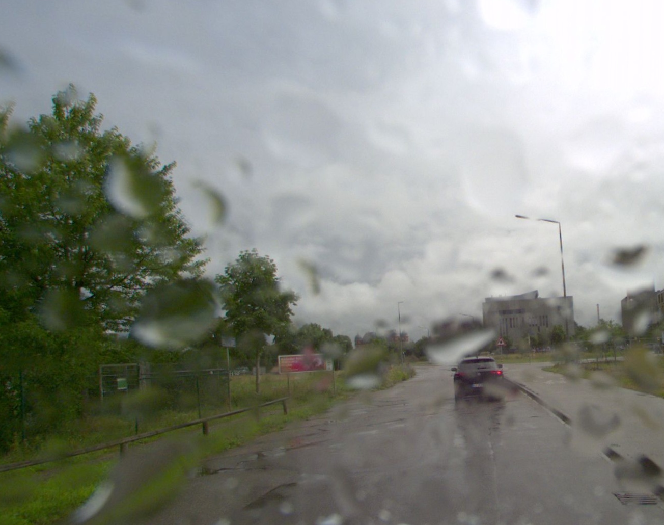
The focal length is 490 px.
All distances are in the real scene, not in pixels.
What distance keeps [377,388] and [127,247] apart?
15837mm

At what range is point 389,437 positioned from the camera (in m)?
9.69

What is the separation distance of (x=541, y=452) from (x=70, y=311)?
14.0 m

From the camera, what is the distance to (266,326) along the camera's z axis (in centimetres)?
2391

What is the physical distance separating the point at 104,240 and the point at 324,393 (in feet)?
39.2

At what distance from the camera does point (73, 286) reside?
17.4 metres

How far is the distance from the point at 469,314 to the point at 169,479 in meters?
33.9

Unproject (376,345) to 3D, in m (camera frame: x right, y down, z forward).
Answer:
(5.23, 9.33, 57.10)

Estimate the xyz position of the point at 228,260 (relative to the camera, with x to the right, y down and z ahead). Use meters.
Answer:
(-4.32, 0.09, 24.85)

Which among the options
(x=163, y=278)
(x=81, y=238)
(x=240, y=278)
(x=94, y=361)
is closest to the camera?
(x=94, y=361)

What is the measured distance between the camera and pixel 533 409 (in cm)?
1217

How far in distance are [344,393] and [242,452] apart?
15289 millimetres

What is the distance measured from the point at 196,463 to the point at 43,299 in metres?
9.16

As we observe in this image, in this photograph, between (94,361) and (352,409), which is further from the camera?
(352,409)

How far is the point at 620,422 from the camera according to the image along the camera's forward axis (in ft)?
26.4

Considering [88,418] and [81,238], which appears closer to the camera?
[81,238]

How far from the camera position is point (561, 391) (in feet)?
51.7

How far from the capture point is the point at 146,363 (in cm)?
2210

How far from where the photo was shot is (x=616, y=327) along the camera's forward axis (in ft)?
225

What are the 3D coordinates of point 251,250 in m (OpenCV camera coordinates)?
(-3.41, -0.41, 25.57)

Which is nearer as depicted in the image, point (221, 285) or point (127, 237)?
point (127, 237)

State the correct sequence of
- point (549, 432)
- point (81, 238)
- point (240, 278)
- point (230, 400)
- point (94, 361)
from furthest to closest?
point (240, 278), point (230, 400), point (81, 238), point (94, 361), point (549, 432)

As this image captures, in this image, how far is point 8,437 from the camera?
485 inches
